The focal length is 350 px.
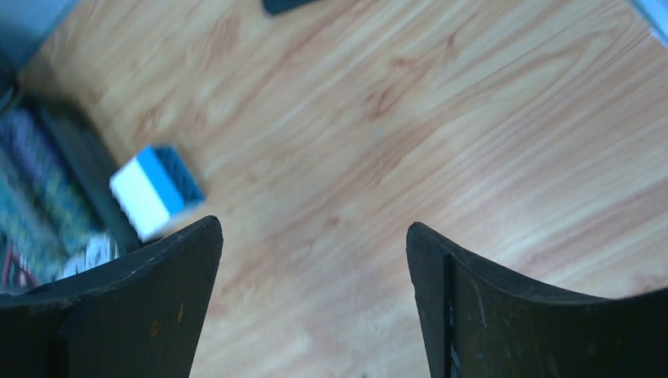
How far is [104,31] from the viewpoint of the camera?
1.134 ft

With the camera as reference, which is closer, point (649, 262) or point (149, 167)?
point (649, 262)

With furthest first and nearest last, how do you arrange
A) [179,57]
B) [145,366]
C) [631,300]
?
[179,57], [145,366], [631,300]

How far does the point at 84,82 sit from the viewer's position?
356mm

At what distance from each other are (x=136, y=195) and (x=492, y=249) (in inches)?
12.03

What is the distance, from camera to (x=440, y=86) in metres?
0.273

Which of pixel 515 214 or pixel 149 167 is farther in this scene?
pixel 149 167

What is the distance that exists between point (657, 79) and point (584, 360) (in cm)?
28.0

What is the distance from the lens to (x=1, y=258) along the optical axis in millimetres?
351

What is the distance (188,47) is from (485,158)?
0.281m

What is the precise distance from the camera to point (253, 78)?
310 millimetres

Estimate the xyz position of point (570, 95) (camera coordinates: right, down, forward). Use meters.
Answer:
(0.170, -0.067, 0.252)

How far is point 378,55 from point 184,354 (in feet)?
0.821

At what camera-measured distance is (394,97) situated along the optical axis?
0.282m

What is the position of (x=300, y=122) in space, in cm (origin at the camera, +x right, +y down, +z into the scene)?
(-2.9, -5.8, 30.3)

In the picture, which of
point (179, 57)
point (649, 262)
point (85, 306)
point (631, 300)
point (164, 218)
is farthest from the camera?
point (179, 57)

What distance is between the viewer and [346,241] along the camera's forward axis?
0.987 ft

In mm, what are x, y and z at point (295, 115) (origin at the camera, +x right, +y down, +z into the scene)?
(-34, -64, 304)

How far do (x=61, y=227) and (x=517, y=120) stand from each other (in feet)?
1.315

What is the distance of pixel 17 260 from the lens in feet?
1.132

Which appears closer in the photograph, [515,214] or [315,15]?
[515,214]

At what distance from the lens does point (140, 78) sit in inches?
13.36
